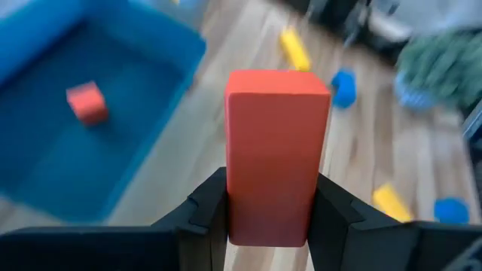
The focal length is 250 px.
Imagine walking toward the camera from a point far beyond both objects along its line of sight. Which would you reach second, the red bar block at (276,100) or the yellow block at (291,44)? the red bar block
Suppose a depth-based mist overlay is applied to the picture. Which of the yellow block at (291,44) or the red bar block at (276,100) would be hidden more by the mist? the yellow block
